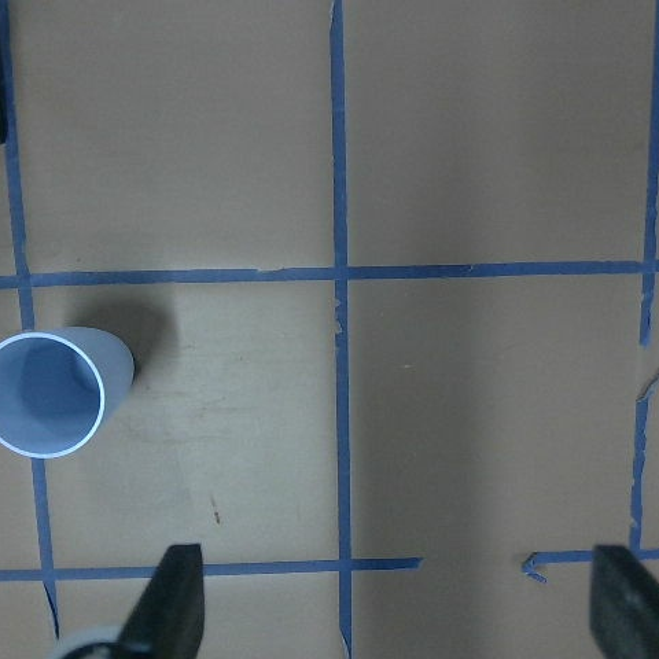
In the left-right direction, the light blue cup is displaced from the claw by 23.1 centimetres left.
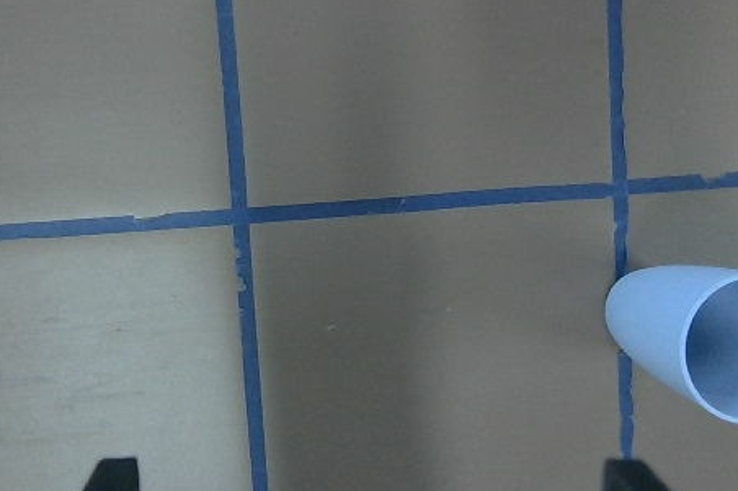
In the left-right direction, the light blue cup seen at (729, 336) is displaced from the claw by 23.8 centimetres right.
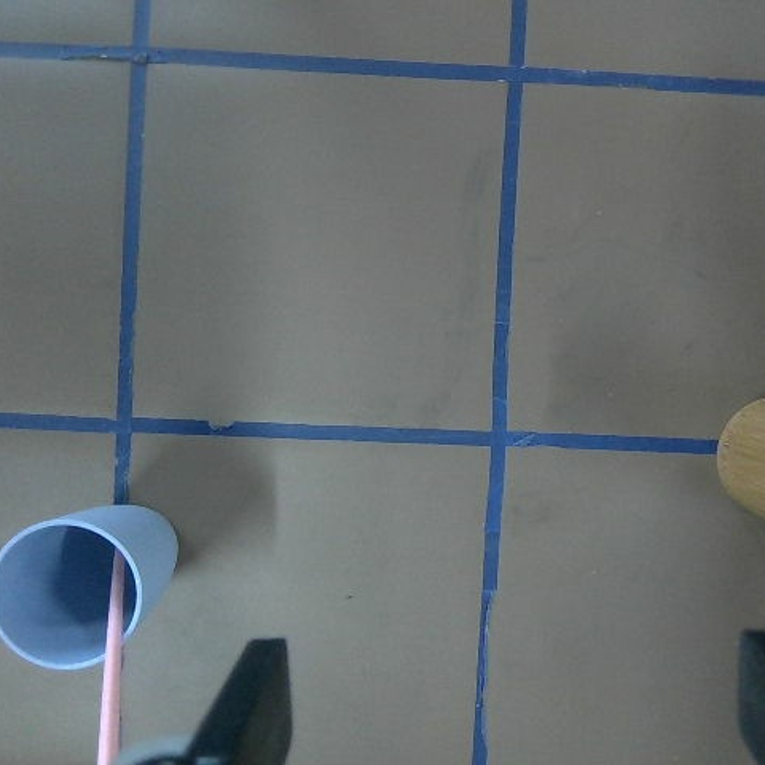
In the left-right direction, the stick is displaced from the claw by 19.8 centimetres left.
